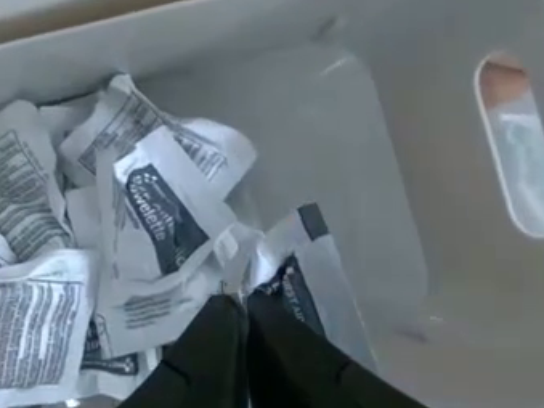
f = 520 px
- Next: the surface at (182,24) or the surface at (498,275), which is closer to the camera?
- The surface at (182,24) sits closer.
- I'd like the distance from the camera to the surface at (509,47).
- Somewhere near 16.3cm.
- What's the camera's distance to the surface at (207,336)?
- Its depth is about 8.2cm.
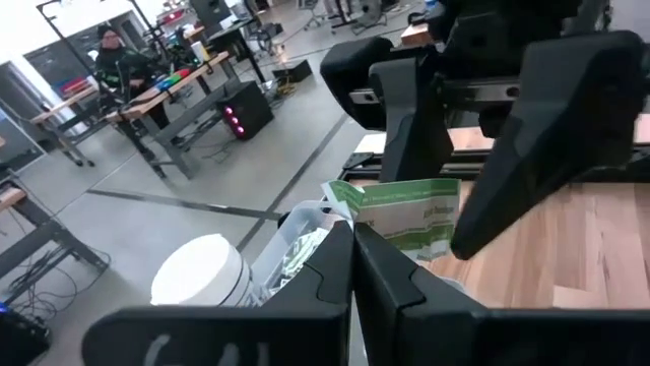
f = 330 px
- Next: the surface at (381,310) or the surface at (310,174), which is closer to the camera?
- The surface at (381,310) sits closer.
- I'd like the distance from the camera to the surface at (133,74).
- Somewhere near 324.0cm.
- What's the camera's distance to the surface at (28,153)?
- Its depth is about 477.3cm.
